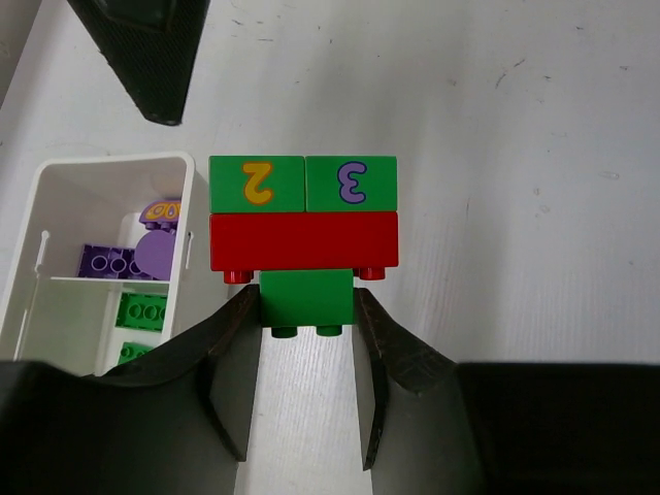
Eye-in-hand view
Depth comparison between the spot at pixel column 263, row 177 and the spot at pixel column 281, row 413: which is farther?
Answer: the spot at pixel column 281, row 413
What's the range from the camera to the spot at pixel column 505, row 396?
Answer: 1.3 inches
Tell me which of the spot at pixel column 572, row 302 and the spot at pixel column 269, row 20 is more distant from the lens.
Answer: the spot at pixel column 269, row 20
